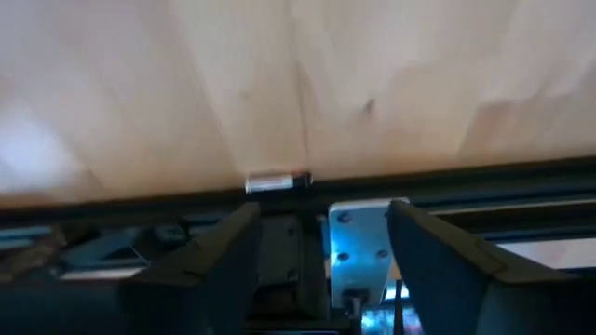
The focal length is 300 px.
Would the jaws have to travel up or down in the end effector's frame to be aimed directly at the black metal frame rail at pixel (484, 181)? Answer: down
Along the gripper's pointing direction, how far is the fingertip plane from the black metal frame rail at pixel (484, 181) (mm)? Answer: 83
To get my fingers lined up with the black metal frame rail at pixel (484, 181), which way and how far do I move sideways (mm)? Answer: 111 to the right
